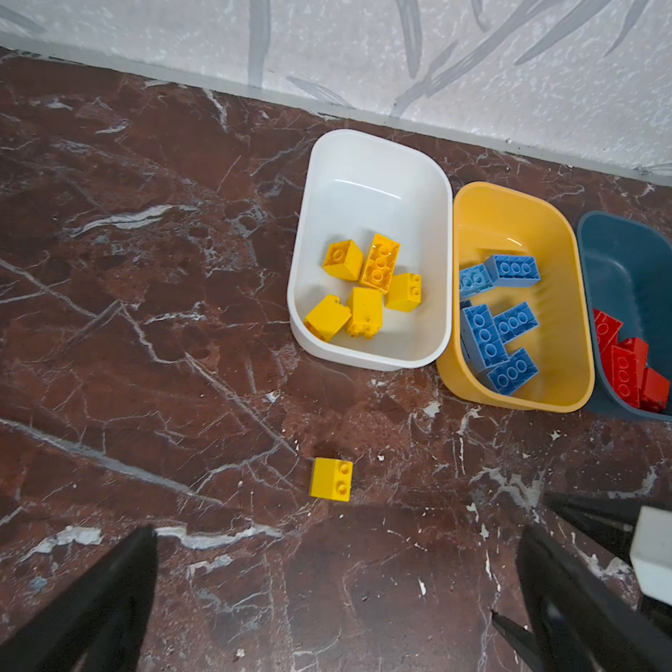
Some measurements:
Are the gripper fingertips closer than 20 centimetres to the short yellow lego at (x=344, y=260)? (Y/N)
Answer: N
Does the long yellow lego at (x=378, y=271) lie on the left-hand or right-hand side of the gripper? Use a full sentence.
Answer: In this image, the long yellow lego at (x=378, y=271) sits on the gripper's right.
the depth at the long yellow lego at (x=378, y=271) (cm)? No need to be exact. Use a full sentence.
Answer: The depth at the long yellow lego at (x=378, y=271) is 42 centimetres.
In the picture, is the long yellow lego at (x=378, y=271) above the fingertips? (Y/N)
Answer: Y.
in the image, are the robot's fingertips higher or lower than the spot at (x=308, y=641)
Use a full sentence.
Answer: In the image, the robot's fingertips appear higher than the spot at (x=308, y=641).
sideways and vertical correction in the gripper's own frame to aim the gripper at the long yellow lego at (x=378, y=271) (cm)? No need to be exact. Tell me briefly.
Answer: It's 5 centimetres to the right and 4 centimetres down.
